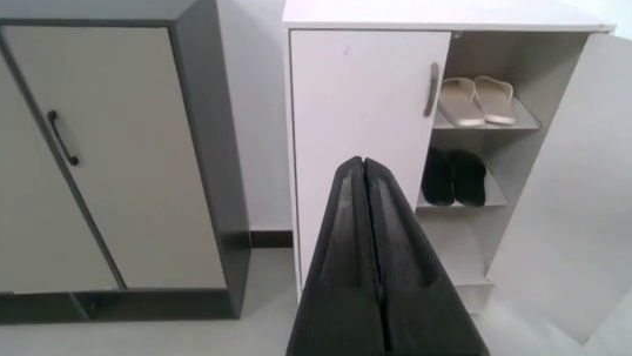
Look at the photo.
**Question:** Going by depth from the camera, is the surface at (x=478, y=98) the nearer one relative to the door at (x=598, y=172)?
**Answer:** No.

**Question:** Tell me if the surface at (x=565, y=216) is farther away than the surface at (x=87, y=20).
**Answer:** Yes.

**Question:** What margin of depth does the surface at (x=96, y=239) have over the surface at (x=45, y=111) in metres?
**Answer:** 0.174 metres.

